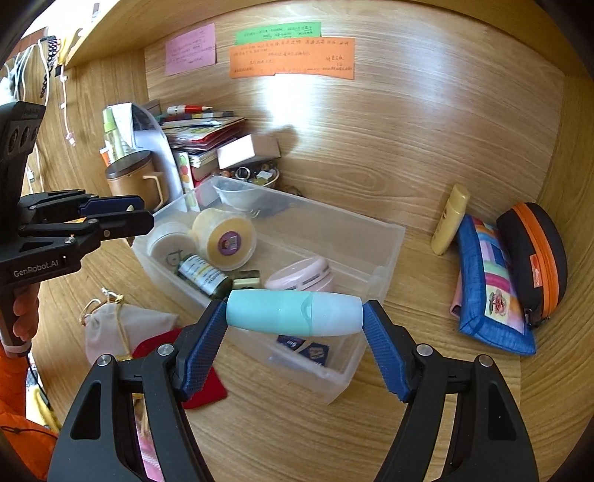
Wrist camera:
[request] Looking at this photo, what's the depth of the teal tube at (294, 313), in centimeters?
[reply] 10.6 centimeters, roughly.
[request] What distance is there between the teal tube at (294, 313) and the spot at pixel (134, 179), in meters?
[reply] Estimated: 0.320 meters.
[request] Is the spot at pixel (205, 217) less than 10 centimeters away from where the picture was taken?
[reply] no
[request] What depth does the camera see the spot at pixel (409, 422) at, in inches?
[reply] 1.6 inches from the camera.
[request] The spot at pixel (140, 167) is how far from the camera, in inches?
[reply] Around 10.8 inches.
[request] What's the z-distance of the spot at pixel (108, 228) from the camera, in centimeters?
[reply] I'd estimate 11.0 centimeters.
